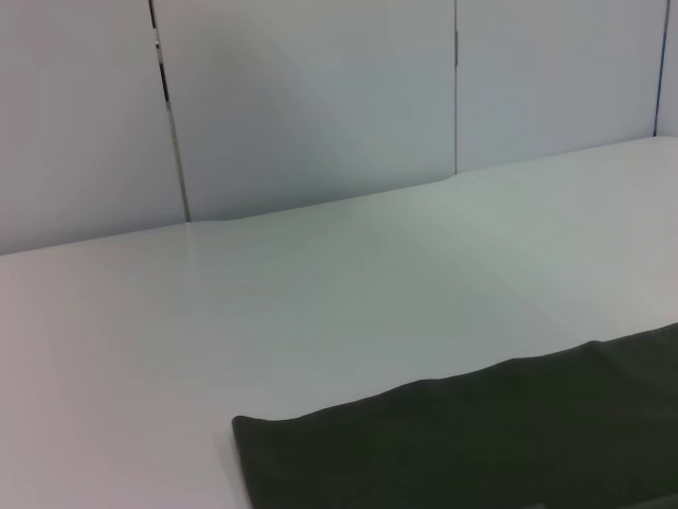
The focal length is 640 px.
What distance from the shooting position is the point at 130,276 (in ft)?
2.224

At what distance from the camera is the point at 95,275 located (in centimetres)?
68.6

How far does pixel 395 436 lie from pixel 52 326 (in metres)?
0.346

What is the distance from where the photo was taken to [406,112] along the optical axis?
844mm

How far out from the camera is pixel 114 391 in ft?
1.563

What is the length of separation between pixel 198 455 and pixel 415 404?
14.3 cm

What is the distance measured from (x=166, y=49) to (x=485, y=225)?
15.96 inches

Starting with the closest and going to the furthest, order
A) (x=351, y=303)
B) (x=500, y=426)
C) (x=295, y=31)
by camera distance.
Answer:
(x=500, y=426) < (x=351, y=303) < (x=295, y=31)

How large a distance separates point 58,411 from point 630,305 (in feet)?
1.469

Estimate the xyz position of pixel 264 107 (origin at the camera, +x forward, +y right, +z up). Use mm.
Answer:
(779, -81, 181)

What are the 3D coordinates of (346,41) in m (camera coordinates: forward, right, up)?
(0.781, 0.018, 0.260)

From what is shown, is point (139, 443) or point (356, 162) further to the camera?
point (356, 162)

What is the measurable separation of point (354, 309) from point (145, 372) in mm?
181

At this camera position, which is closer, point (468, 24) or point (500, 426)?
point (500, 426)

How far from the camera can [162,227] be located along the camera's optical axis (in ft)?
2.641

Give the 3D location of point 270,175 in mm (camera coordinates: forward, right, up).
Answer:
(816, -77, 104)

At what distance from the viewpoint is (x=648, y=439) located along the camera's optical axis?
1.246 feet

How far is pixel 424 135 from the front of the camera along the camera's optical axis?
2.843 ft

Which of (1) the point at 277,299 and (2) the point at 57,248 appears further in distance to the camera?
(2) the point at 57,248

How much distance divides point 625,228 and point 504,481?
425 mm

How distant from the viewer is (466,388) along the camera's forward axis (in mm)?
443

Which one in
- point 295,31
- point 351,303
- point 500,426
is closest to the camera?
point 500,426

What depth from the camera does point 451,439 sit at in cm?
39.4
